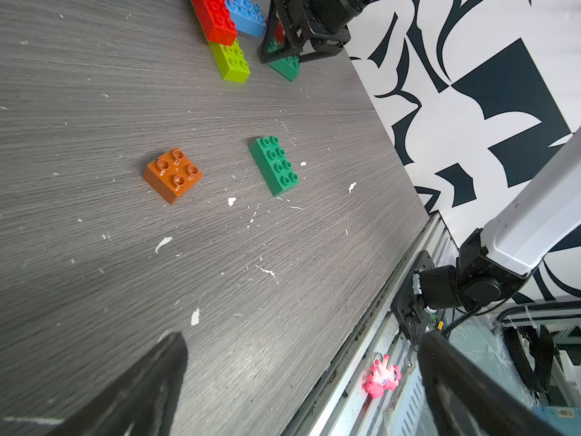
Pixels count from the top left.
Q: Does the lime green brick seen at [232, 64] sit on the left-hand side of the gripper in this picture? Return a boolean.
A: true
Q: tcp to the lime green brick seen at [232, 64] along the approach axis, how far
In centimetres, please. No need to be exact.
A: The lime green brick seen at [232, 64]: 27 cm.
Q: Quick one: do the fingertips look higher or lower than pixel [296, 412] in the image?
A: The fingertips are higher in the image.
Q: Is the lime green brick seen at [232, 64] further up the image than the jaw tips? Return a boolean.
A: True.
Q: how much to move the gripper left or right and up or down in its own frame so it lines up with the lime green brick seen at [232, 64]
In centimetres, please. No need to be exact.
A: You'd move 8 cm to the left and 10 cm up.
